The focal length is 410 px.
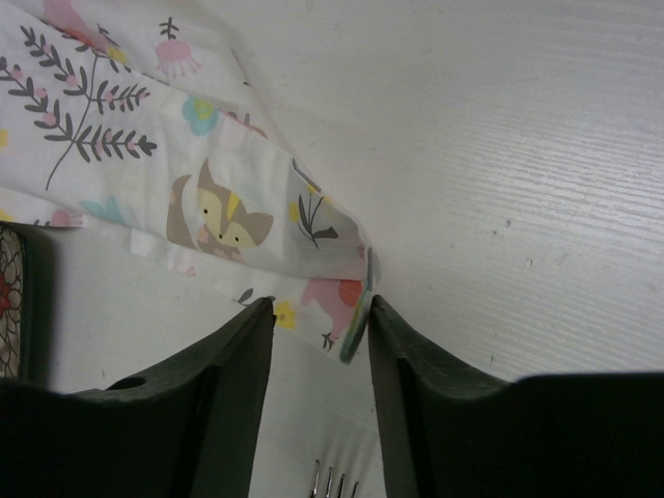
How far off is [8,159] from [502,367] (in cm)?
27.5

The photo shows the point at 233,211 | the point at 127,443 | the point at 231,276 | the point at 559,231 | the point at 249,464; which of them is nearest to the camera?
the point at 127,443

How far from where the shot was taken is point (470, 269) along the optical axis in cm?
17.6

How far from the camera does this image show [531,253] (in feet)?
0.550

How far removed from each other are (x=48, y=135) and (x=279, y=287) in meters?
0.152

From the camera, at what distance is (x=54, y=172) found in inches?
8.70

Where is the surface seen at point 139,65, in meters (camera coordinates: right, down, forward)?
(-0.097, -0.093, 0.203)

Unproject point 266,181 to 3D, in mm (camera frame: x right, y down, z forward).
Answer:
(-29, -30, 175)

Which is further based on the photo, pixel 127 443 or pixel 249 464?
pixel 249 464

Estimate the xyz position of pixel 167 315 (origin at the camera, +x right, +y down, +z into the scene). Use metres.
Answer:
(-0.094, 0.036, 0.230)

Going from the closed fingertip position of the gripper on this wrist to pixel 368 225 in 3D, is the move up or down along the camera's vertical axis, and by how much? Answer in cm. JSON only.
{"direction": "up", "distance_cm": 3.1}

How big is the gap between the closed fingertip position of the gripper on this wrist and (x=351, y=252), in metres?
0.035

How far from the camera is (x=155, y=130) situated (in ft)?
0.649

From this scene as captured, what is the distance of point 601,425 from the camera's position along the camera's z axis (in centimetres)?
3.1

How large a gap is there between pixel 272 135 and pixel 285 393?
0.128m

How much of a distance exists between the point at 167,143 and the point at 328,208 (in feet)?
0.296

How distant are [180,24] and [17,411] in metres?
0.197

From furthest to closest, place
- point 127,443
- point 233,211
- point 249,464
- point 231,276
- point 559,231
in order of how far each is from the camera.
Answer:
point 231,276, point 233,211, point 559,231, point 249,464, point 127,443

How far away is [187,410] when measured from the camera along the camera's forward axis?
2.48 inches

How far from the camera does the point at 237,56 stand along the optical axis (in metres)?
0.213

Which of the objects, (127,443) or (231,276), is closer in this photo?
(127,443)

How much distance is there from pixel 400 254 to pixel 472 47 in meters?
0.094

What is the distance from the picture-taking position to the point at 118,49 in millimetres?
204

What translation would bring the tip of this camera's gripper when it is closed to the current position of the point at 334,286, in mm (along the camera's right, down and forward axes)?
(5, -3, 45)

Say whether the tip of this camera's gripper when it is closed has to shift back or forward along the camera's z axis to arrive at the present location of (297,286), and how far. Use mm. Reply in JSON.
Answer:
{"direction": "forward", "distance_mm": 53}

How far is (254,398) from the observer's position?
110mm
